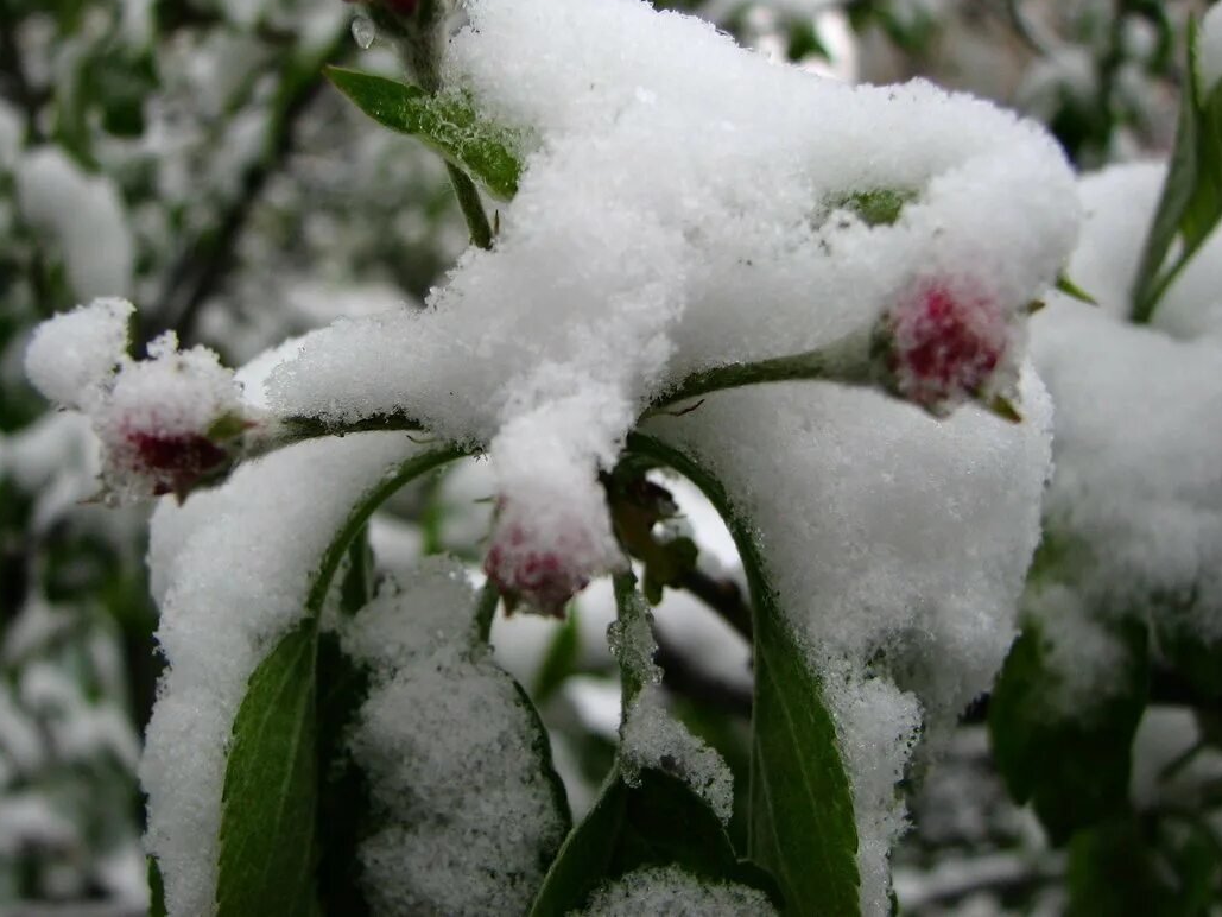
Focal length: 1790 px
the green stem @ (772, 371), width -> Looks like 2 mm.
